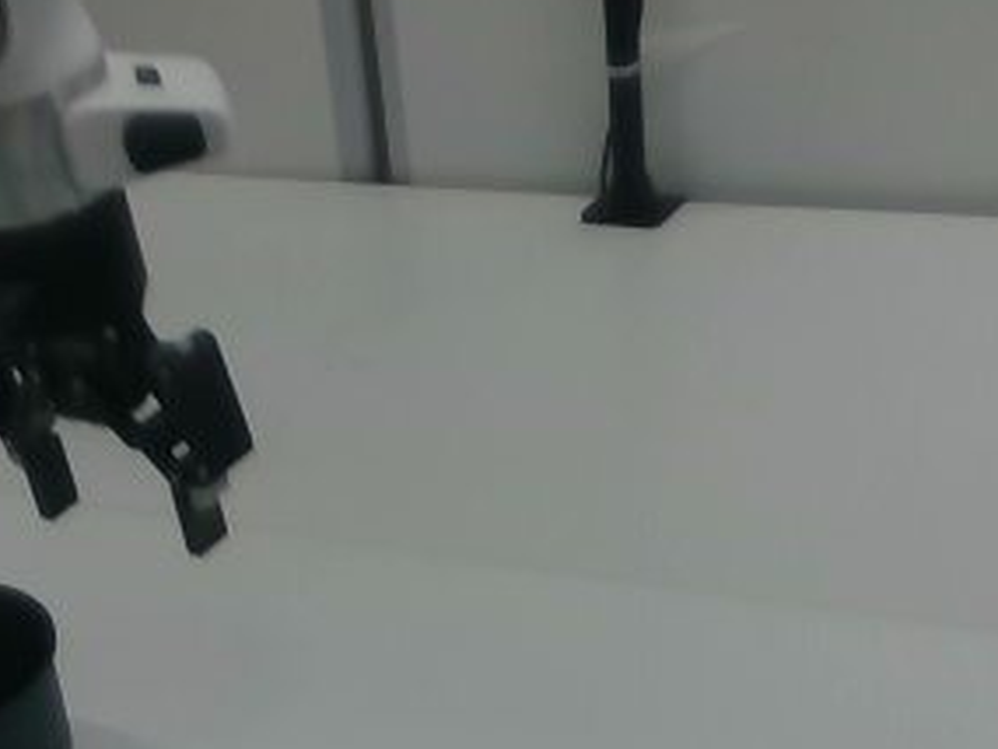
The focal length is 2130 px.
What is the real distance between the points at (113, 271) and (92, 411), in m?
0.072
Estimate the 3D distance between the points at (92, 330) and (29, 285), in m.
0.038
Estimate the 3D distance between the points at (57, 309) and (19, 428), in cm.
10.3
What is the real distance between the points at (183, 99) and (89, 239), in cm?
6.9
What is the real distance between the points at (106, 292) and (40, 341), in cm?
3.4
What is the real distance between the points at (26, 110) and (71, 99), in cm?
2.0
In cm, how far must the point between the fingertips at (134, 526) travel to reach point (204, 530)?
5.4
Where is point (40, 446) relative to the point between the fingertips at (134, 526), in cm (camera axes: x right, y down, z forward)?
-4.4, -3.7, 0.5
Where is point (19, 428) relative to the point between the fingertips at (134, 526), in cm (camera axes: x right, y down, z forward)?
-5.1, -4.4, -1.2
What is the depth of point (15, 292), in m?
0.867
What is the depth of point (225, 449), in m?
0.903
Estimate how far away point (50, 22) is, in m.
0.816
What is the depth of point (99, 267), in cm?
87.0
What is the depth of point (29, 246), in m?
0.854
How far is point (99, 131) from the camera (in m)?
0.834
